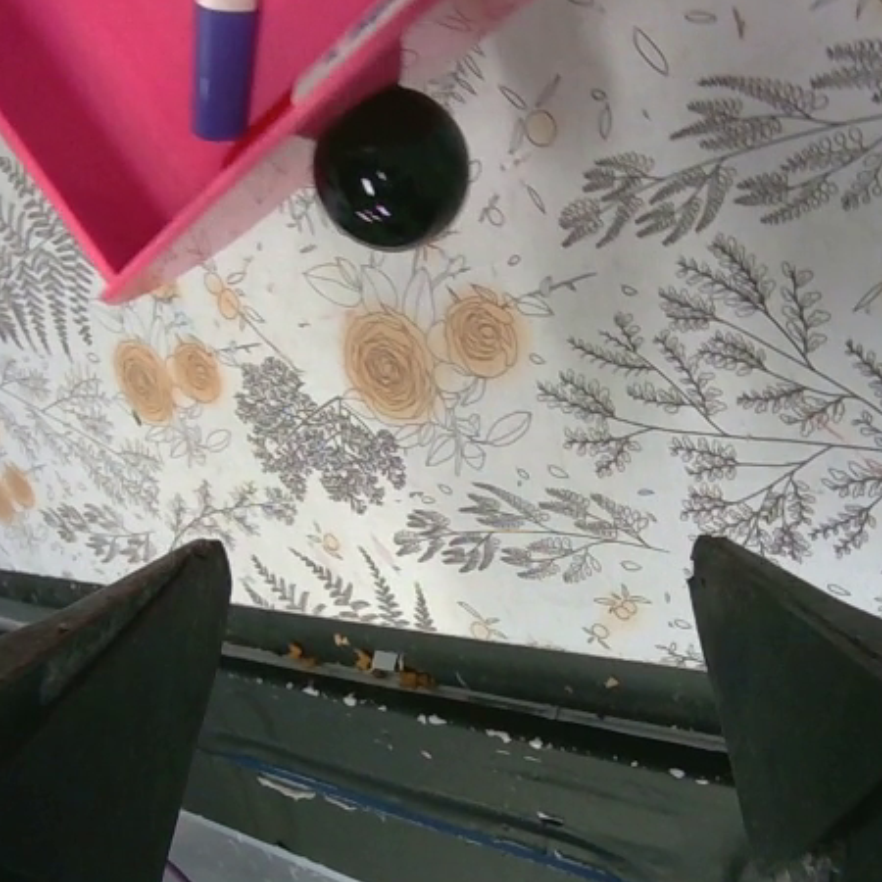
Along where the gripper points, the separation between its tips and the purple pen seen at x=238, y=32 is 10 centimeters.
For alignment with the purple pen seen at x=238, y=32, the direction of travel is left.
